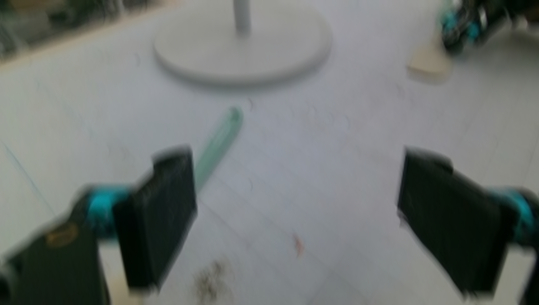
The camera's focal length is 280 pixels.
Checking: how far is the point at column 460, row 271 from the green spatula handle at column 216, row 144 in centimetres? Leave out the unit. 17.5
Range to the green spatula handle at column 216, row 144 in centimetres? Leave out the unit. 21.6
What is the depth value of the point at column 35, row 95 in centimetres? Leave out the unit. 26.7
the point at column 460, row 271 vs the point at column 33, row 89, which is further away point at column 33, row 89
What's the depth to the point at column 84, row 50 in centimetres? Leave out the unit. 32.4
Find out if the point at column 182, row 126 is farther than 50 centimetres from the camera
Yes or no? no
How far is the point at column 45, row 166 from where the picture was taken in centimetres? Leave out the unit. 21.0
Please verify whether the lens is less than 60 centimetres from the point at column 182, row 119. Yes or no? yes
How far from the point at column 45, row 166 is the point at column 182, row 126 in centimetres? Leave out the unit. 10.7
